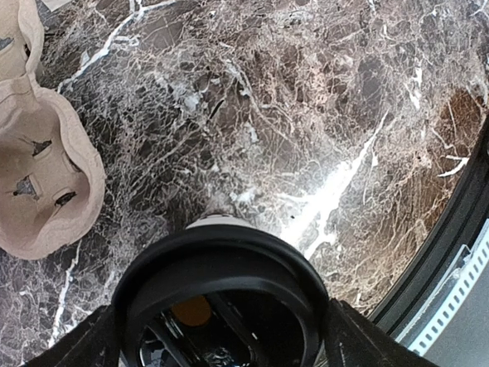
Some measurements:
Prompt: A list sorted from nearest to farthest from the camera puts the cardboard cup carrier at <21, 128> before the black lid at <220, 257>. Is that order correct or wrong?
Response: wrong

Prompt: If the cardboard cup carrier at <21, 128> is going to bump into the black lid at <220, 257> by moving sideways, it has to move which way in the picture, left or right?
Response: right

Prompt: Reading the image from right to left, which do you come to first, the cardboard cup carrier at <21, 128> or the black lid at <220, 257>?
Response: the black lid

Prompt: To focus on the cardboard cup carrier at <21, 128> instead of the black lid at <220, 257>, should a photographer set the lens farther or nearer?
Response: farther

